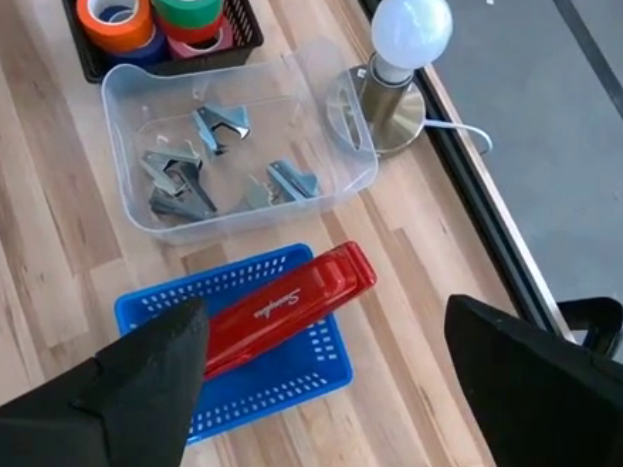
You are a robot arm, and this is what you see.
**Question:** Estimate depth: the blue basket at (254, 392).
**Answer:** ~37.4 cm

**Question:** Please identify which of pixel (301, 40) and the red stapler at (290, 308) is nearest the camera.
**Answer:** the red stapler at (290, 308)

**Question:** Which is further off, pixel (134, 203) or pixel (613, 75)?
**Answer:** pixel (613, 75)

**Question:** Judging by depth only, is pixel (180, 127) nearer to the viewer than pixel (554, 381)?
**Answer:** no

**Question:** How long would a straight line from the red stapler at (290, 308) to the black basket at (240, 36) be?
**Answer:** ~28.1 cm

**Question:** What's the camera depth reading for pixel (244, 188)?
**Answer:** ~42.7 cm

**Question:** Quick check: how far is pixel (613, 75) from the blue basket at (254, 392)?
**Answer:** ~182.6 cm

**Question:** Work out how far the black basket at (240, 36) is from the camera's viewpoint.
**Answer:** ~43.9 cm

